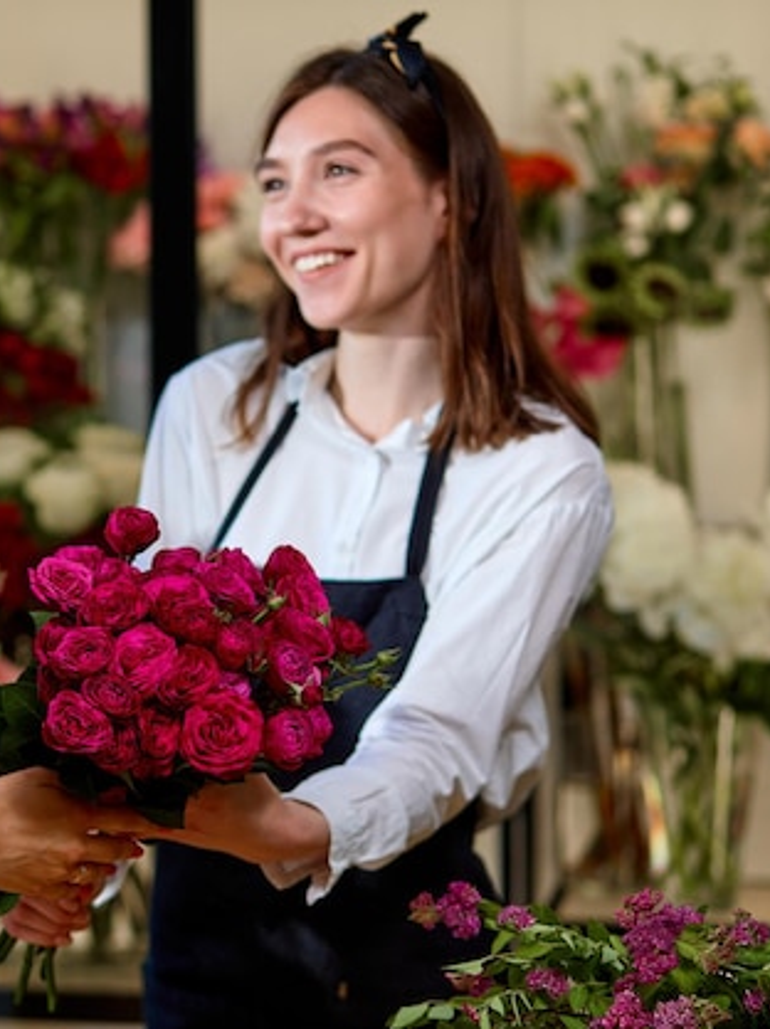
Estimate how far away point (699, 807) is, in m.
4.273
